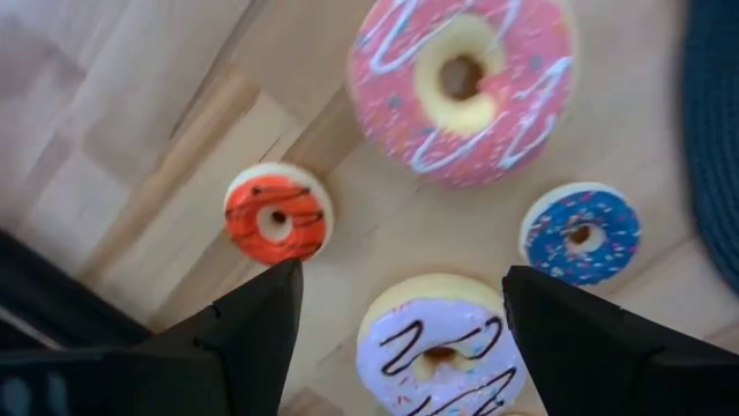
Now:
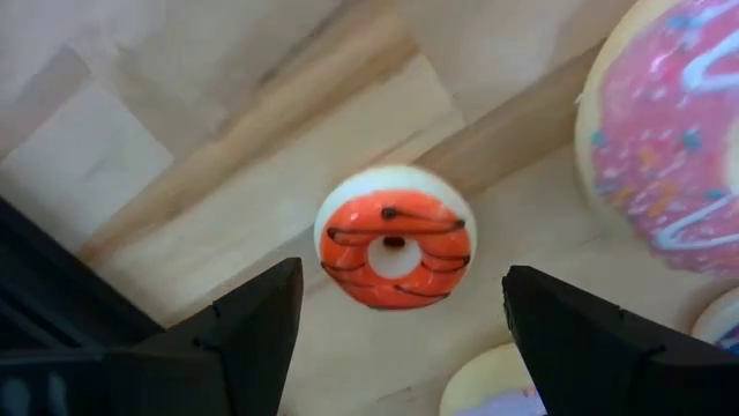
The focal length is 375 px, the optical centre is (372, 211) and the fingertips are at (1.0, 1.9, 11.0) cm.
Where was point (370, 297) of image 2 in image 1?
[264, 254]
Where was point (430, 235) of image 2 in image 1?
[285, 201]
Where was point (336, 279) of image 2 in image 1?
[240, 247]
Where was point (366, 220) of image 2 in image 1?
[244, 199]
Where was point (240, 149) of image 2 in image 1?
[171, 176]
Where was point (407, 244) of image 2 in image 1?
[286, 216]
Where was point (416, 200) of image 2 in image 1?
[271, 180]
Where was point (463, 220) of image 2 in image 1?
[308, 187]
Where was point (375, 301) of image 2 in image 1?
[269, 256]
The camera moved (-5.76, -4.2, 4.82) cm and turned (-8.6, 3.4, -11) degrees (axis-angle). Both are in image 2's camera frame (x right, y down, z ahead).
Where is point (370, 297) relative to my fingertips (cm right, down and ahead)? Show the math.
Match in image 1: (264, 254)
Lens distortion: small
With the camera's turn undone = (264, 254) rotated by (8.6, -3.4, 11) degrees = (239, 174)
Parallax in x = 239 - 370 = -131 px
Pixels from centre = 239 - 372 = -133 px
Depth = (focal length · move right - pixels from centre · move ahead) / parallax = (375 · (-5.76) - (-133) · 4.82) / (-131) = (-2160 - (-641.06)) / (-131) = -1518.94 / (-131) = 11.6 cm
Right of the camera = (x - centre x) · depth / focal length = (370 - 372) · 11.6 / 375 = -0.1 cm
Down from the camera = (y - centre y) · depth / focal length = (297 - 211) · 11.6 / 375 = 2.7 cm
Offset = (right, down, depth) - fingertips = (-0.1, 2.7, 11.6) - (1.0, 1.9, 11.0) = (-1.1, 0.8, 0.6) cm
Is that point where the fingertips would close? yes
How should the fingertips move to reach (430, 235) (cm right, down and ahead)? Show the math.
Match in image 1: (285, 201)
Lens distortion: small
With the camera's turn undone = (285, 201) rotated by (8.6, -3.4, 11) degrees = (269, 124)
Parallax in x = 269 - 430 = -161 px
Pixels from centre = 269 - 372 = -103 px
Depth = (focal length · move right - pixels from centre · move ahead) / parallax = (375 · (-5.76) - (-103) · 4.82) / (-161) = (-2160 - (-496.46)) / (-161) = -1663.54 / (-161) = 10.3 cm
Right of the camera = (x - centre x) · depth / focal length = (430 - 372) · 10.3 / 375 = 1.6 cm
Down from the camera = (y - centre y) · depth / focal length = (235 - 211) · 10.3 / 375 = 0.7 cm
Offset = (right, down, depth) - fingertips = (1.6, 0.7, 10.3) - (1.0, 1.9, 11.0) = (0.6, -1.2, -0.7) cm
Is that point where the fingertips would close? maybe
